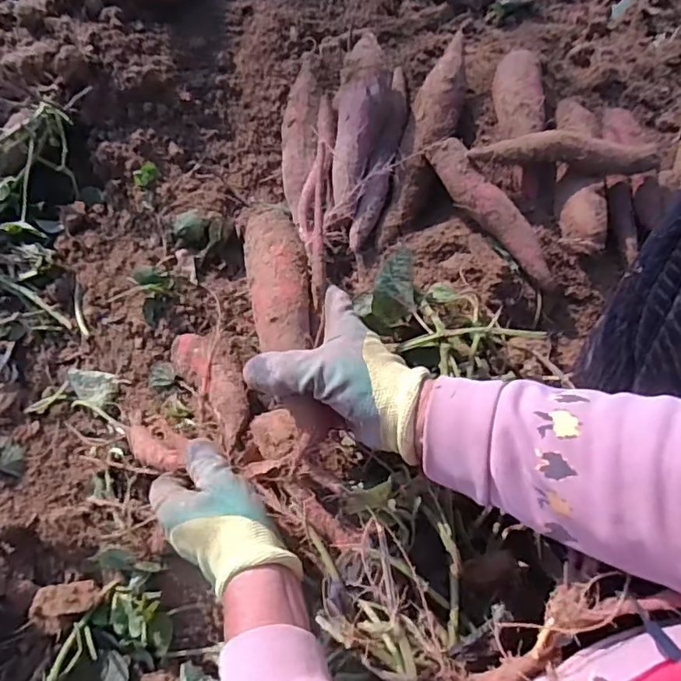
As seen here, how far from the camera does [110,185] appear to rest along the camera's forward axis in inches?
26.29

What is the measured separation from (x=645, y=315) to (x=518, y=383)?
9.3 centimetres

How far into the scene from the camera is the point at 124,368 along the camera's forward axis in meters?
0.60

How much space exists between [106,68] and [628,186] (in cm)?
62.2

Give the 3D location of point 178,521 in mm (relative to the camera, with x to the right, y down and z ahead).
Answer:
(-118, 132, 404)

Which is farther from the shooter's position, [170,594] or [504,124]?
[504,124]

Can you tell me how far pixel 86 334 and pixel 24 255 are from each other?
0.14 metres

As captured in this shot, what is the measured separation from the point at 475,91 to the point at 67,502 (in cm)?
67.3

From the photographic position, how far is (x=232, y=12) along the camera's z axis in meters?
0.72

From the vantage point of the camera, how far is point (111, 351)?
24.05 inches

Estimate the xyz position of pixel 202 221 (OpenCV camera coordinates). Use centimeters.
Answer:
(-15.9, -13.8, 64.2)

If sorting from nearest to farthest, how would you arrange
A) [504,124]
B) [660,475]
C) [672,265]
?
[660,475] → [672,265] → [504,124]

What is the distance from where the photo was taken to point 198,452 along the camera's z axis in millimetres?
445

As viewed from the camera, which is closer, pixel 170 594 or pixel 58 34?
pixel 170 594

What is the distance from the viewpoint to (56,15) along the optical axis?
0.67 meters

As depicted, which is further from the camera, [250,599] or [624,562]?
[250,599]

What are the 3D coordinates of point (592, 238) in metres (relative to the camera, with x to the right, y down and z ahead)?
(0.267, -0.108, 0.587)

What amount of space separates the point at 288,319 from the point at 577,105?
494 mm

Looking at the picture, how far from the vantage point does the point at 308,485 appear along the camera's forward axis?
1.378 feet

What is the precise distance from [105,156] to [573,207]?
21.26 inches

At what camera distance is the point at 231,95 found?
0.71 m

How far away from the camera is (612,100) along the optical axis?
0.70m

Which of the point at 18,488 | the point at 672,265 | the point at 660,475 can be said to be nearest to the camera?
the point at 660,475
